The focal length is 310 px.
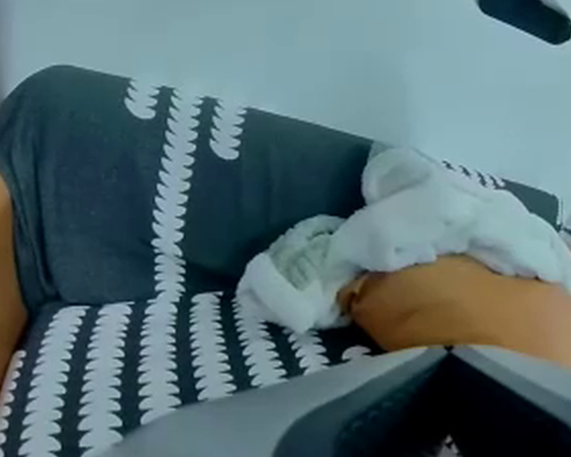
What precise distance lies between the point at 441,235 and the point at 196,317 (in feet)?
1.279

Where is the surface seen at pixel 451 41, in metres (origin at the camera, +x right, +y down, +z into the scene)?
(0.302, -0.385, 0.491)

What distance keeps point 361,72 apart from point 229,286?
42.1 cm

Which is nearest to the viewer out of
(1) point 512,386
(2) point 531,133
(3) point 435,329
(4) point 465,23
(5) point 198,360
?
(1) point 512,386

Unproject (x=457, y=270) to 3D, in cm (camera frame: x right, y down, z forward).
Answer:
(25.1, 7.1, 41.8)

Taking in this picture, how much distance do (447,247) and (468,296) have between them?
11.3 centimetres

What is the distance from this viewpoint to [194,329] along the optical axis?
0.454 metres

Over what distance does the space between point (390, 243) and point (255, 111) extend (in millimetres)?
293

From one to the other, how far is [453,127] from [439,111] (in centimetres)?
6.4

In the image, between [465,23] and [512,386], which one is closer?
[512,386]

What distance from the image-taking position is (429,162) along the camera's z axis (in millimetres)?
497

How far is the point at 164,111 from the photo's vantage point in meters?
0.444

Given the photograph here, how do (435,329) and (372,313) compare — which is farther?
(372,313)

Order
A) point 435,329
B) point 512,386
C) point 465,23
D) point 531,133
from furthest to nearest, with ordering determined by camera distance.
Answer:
point 531,133, point 465,23, point 435,329, point 512,386

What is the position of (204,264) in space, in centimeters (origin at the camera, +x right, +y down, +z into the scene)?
(-11.8, 5.2, 49.3)

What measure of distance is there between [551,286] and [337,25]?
0.627 metres

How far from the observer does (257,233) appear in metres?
0.501

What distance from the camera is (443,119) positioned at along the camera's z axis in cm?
58.3

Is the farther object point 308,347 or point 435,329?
point 308,347

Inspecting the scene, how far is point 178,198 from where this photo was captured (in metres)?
0.465

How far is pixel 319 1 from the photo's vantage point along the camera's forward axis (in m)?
0.430

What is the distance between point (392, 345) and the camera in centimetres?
37.9

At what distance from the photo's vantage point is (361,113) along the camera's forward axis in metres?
0.543
